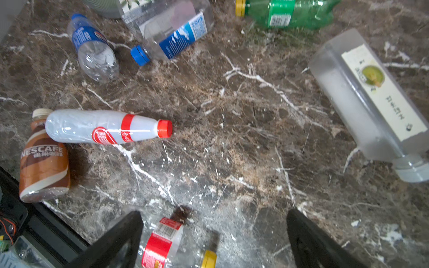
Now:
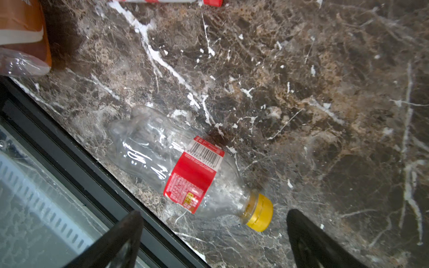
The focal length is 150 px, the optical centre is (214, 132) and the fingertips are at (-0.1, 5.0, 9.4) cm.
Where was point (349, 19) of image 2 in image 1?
[238, 131]
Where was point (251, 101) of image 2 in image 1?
[197, 184]
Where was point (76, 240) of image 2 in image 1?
out of view
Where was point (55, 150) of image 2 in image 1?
[64, 249]
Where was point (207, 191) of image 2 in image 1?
[168, 257]
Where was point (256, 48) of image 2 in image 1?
[194, 153]
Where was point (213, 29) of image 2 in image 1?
[169, 147]
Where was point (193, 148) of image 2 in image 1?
[158, 228]
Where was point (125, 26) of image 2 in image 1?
[117, 153]
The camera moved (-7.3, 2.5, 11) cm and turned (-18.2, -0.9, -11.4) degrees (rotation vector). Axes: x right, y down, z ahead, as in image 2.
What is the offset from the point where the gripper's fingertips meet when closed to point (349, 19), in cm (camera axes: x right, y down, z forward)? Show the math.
In image 1: (238, 131)
Lens distortion: small
With the camera's turn undone = (238, 131) rotated by (18.2, 0.9, 11.4) degrees = (246, 87)
Parallax in x = 246 − 349 = -103 px
Pixels from centre = 246 − 214 = 32 px
Depth = (focal length × move right − pixels from centre × move ahead) ÷ parallax = (150 × (-7.3) − 32 × 11) ÷ (-103) = (-1095 − 352) ÷ (-103) = -1447 ÷ (-103) = 14.0 cm
Right of the camera ≈ 12.6 cm
Down from the camera ≈ -9.9 cm
Offset = (right, down, depth) − fingertips = (12.6, -9.9, 14.0) − (-0.1, 5.0, 9.4) = (12.7, -14.9, 4.6) cm
Between the fingers? no
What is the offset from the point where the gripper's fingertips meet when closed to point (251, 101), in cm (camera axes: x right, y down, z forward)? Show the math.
In image 1: (197, 184)
Lens distortion: small
With the camera's turn undone = (197, 184) rotated by (18.2, 0.9, 11.4) degrees = (195, 131)
Parallax in x = 195 − 251 = -56 px
Pixels from centre = 195 − 214 = -19 px
Depth = (focal length × move right − pixels from centre × move ahead) ÷ parallax = (150 × (-7.3) − (-19) × 11) ÷ (-56) = (-1095 − (-209)) ÷ (-56) = -886 ÷ (-56) = 15.8 cm
Right of the camera ≈ 4.0 cm
Down from the camera ≈ -3.0 cm
Offset = (right, down, depth) − fingertips = (4.0, -3.0, 15.8) − (-0.1, 5.0, 9.4) = (4.1, -8.0, 6.4) cm
Between the fingers? no
